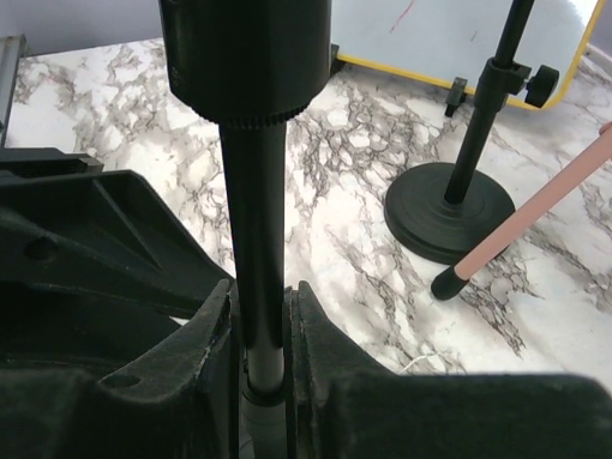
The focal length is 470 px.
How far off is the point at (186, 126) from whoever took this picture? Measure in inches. approx. 19.8 inches
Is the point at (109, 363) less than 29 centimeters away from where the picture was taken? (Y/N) Y
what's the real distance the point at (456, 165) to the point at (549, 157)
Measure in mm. approx. 159 millimeters
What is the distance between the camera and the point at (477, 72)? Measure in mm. approx. 502 millimeters
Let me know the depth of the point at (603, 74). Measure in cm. approx. 58.5 centimeters
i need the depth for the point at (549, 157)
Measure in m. approx. 0.477 meters
